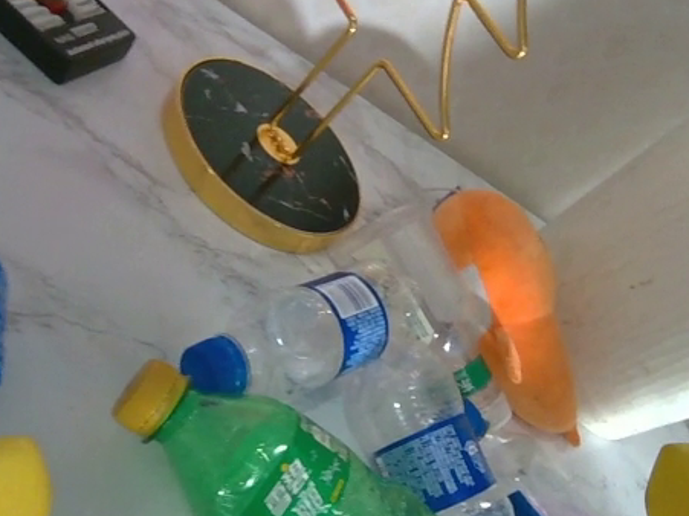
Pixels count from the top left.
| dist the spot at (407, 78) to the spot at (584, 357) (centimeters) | 32 |
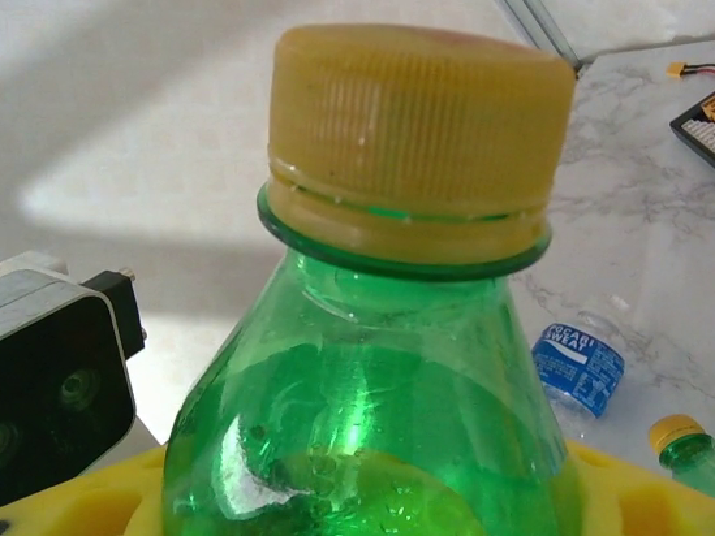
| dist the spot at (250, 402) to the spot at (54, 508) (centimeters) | 3 |
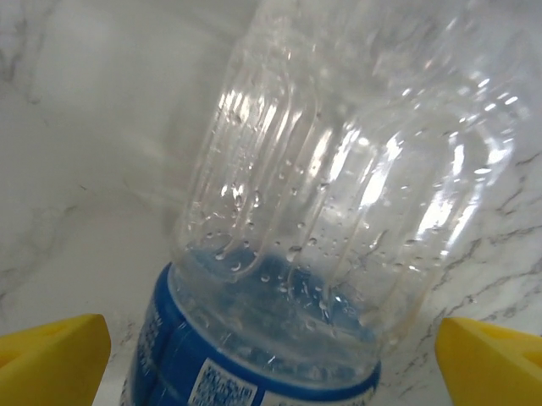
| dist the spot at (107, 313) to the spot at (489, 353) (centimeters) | 13 |
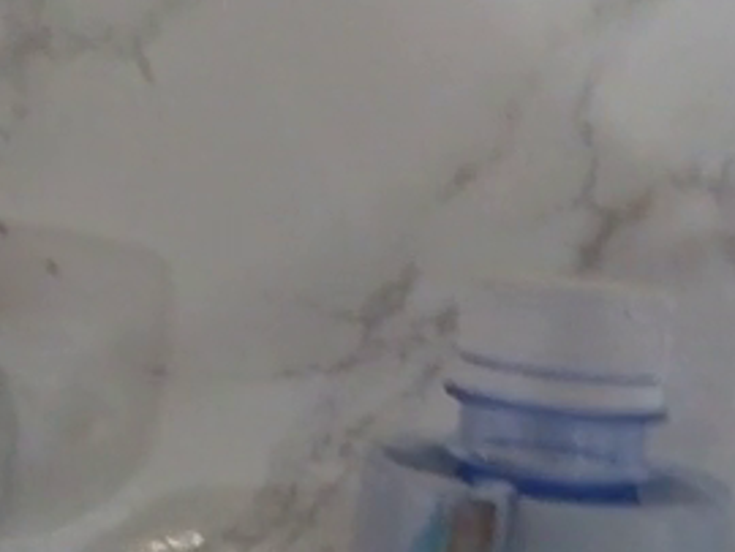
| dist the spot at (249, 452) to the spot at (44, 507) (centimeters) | 5 |
